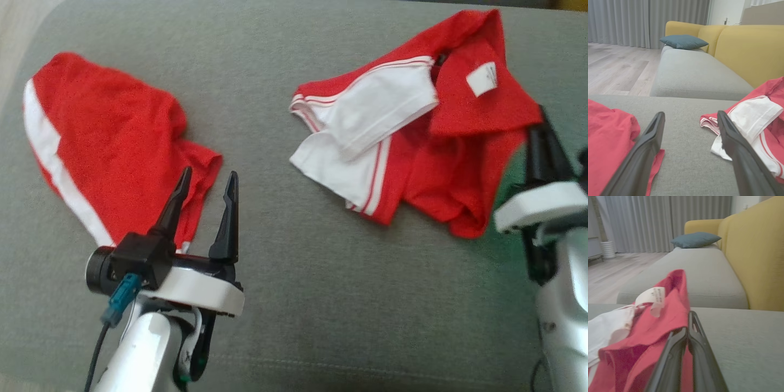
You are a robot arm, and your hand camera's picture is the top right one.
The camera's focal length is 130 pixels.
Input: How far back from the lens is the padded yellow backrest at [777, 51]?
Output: 0.65 m.
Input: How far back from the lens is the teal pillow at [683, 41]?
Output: 1.62 m.
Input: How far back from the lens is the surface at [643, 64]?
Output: 2.15 m.
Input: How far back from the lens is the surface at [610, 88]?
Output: 1.26 m.
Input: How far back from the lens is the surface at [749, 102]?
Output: 0.30 m.
